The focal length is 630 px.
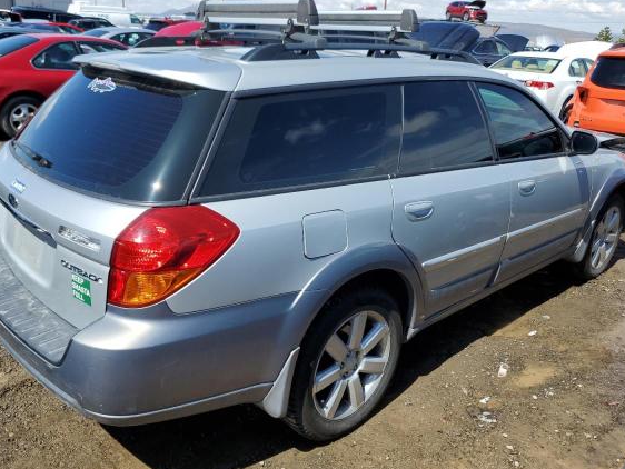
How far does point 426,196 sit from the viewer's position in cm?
303

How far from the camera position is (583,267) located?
4873 millimetres

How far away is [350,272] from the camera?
262 centimetres

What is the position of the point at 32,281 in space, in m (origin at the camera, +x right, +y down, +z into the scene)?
(-1.16, 0.20, 2.59)

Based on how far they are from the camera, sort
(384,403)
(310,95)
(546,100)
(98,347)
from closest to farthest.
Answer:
(98,347) < (310,95) < (384,403) < (546,100)

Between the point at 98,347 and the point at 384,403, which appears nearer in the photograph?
the point at 98,347

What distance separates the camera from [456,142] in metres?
3.36

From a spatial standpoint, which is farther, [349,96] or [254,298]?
[349,96]

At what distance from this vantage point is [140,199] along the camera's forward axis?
2237mm

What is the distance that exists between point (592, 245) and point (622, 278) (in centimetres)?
60

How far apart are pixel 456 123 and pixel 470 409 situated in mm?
1512

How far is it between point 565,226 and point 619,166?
2.94 feet

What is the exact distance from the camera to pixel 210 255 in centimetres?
224

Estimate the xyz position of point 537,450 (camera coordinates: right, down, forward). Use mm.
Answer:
(1059, 1017, 2988)

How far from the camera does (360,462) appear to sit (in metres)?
2.84

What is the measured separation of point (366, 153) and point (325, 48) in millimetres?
559

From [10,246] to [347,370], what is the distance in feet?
5.36

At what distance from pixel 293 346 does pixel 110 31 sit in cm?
1624

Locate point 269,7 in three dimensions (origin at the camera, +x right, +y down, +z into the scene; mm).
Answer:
(-248, -1319, 3618)

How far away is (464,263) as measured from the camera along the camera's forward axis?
337 centimetres

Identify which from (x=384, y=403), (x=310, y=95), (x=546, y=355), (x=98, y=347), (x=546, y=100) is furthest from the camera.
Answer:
(x=546, y=100)

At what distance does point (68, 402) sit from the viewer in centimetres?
233

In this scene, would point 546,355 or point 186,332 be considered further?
point 546,355
